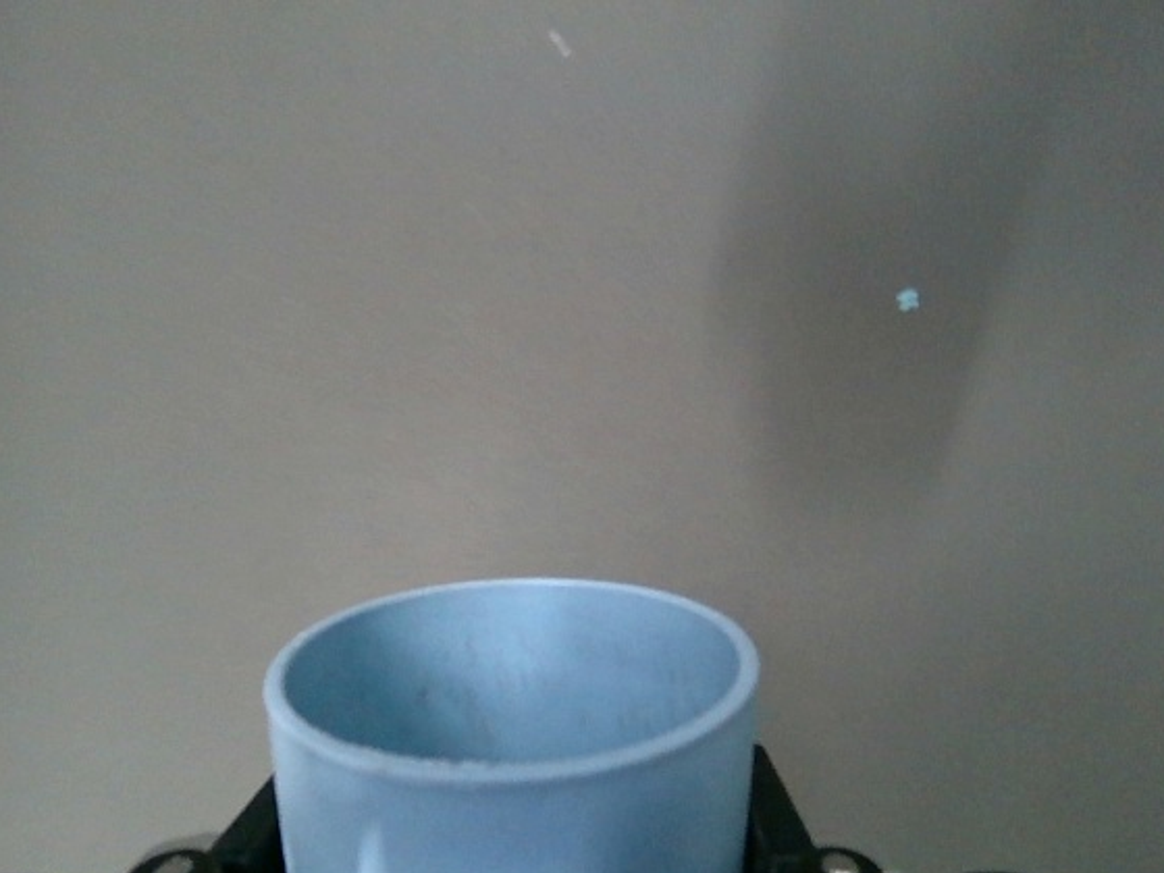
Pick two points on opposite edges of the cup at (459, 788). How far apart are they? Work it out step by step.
Physical size ≈ 6.8 cm
Opposite edges: (277, 788), (747, 788)
Apparent size = 747 − 277 = 470 px
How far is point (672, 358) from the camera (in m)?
0.30
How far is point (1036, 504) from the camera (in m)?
0.30
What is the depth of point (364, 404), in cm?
32.6
